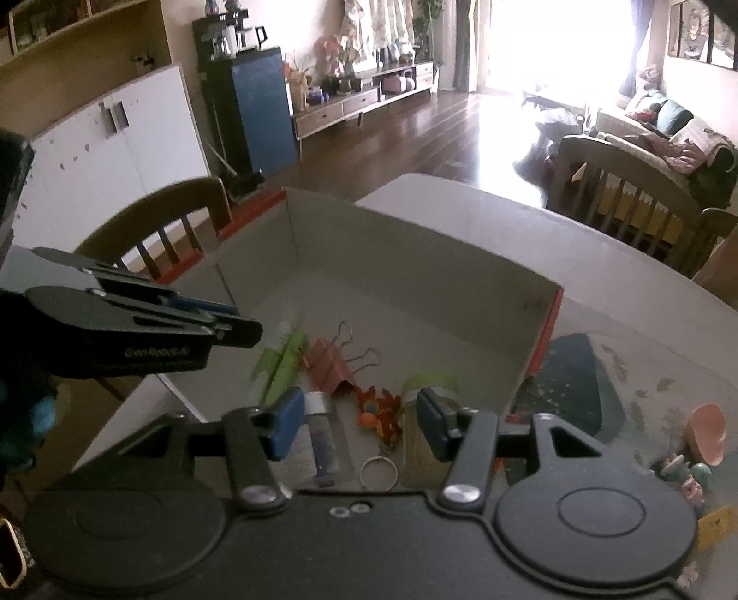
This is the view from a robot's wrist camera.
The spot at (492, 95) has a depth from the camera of 3.70 m.
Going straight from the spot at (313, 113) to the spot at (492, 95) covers 3.00 m.
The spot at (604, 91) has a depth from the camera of 2.71 m.
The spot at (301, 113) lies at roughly 2.15 m from the camera.
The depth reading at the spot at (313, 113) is 2.20 m.
